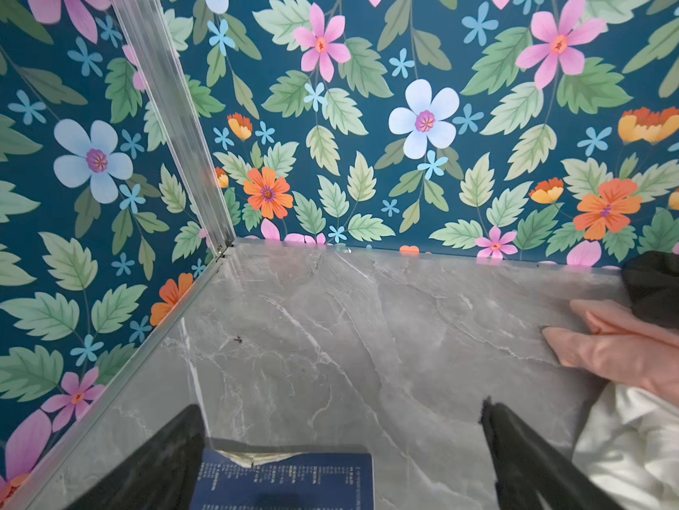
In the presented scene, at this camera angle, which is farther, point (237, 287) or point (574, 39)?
point (237, 287)

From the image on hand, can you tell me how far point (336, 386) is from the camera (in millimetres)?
294

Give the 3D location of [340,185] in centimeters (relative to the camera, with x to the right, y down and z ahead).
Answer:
(0.2, -10.2, 44.6)

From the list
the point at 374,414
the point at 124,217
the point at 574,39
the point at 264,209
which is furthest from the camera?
the point at 264,209

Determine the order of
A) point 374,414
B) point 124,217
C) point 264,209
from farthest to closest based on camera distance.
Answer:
point 264,209 → point 124,217 → point 374,414

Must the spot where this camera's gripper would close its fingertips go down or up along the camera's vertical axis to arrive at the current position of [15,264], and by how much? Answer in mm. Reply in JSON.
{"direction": "up", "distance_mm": 43}

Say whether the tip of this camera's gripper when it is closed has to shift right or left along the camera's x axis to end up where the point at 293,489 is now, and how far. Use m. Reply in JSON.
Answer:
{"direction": "left", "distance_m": 0.038}

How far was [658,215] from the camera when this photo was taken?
35.9 cm

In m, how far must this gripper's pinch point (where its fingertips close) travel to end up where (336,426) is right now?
0.197

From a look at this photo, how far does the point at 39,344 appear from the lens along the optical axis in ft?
1.011

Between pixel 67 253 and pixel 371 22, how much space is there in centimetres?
41.9

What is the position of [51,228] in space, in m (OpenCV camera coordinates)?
(-0.306, -0.026, 0.312)

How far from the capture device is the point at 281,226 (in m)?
0.519

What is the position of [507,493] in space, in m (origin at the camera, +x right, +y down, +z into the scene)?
(0.050, 0.066, 0.081)

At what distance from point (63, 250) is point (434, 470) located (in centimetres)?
43.1

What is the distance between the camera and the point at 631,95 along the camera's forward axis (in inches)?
11.94

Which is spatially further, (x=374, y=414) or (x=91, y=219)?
(x=91, y=219)

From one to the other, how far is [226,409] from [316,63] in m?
0.385

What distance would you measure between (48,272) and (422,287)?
0.432 meters

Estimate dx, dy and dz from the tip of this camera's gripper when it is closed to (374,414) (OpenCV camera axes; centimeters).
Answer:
(3.2, 9.1, 17.5)

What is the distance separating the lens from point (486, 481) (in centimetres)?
22.3

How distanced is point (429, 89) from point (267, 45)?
21.0cm

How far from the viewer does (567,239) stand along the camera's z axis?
404 mm

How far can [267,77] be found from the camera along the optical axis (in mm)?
383

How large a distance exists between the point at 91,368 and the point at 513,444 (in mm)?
462

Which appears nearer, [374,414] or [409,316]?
[374,414]

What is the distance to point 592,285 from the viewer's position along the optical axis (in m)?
0.365
